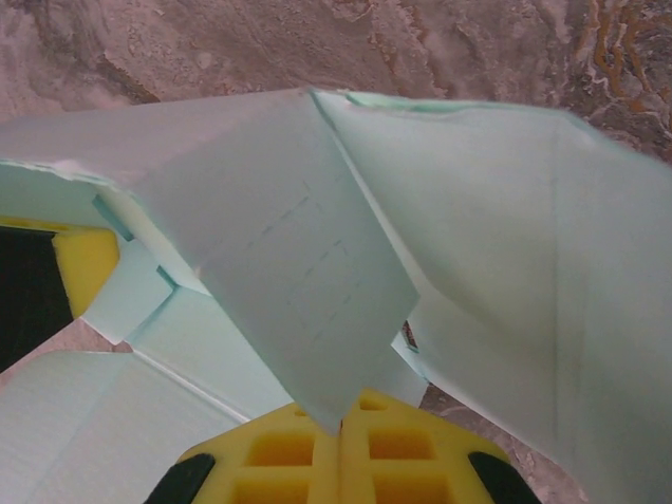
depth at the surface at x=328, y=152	0.074 m
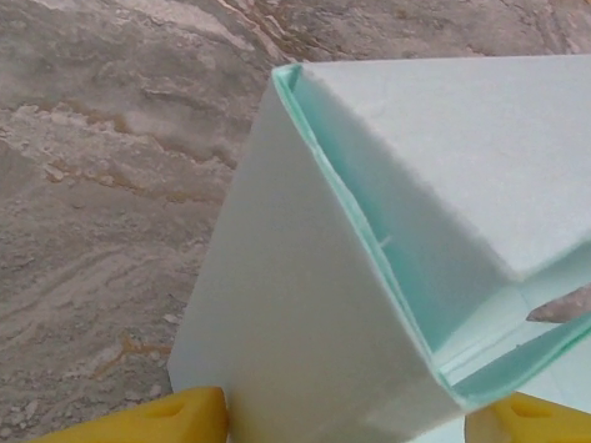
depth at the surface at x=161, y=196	0.155 m
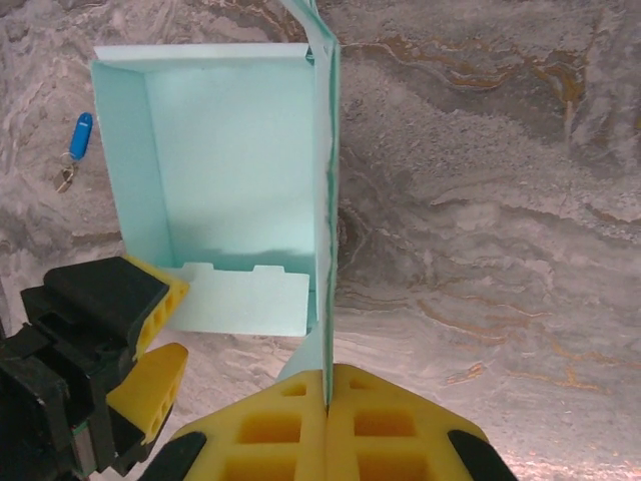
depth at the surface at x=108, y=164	0.204 m
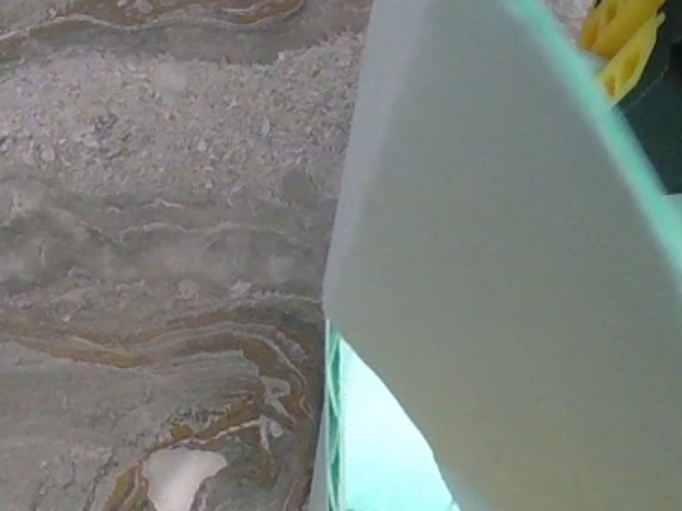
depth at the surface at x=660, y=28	0.197 m
